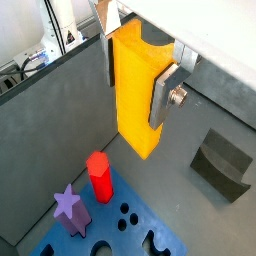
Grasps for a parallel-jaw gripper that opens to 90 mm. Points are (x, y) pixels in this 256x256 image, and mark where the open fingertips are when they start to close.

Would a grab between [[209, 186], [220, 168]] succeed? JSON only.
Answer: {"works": true}

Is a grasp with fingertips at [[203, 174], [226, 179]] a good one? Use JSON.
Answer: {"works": false, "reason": "slips"}

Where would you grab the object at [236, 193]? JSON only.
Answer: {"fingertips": [[203, 178], [213, 160]]}

